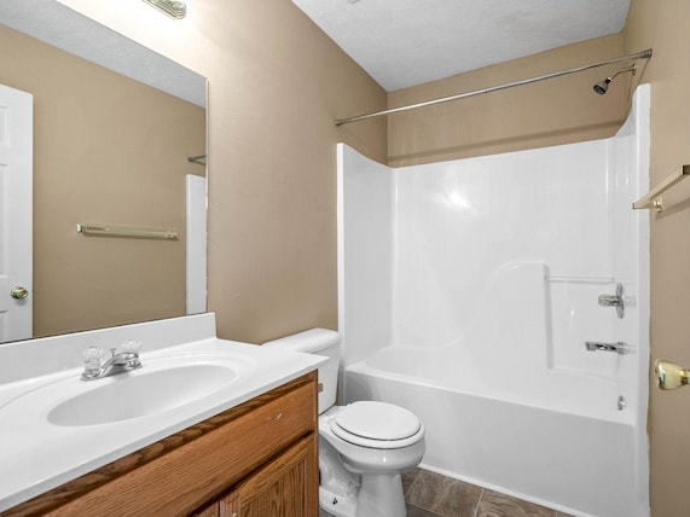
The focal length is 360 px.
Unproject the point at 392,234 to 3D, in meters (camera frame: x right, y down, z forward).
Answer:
(0.37, -0.18, 2.85)

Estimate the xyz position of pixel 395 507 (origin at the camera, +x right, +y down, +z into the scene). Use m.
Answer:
(0.21, 1.01, 1.48)

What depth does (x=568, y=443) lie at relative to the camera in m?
1.64

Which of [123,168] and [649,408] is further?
[649,408]

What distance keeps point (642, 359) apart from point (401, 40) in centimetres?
207

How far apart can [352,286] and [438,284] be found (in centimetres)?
74

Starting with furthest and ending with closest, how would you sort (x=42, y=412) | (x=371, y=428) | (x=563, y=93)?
1. (x=563, y=93)
2. (x=371, y=428)
3. (x=42, y=412)

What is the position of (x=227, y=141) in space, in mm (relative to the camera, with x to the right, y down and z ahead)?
(-475, -473, 1482)

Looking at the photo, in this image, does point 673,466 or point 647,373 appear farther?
point 647,373

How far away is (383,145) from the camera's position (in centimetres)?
283

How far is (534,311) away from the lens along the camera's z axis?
2357 mm

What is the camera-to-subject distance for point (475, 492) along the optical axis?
180 centimetres

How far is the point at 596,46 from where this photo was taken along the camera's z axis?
7.21 feet

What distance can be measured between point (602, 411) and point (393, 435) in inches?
40.0

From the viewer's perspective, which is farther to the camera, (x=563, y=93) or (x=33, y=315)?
(x=563, y=93)

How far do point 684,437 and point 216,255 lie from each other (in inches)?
64.6

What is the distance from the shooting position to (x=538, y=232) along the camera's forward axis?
93.7 inches

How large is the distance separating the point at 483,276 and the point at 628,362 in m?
0.94

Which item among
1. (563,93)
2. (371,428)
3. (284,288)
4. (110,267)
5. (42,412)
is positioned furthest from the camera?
(563,93)

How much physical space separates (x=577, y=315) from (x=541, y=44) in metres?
1.70

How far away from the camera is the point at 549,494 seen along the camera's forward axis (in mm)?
1693

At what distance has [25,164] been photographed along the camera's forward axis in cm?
95

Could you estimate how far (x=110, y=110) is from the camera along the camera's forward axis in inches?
44.2
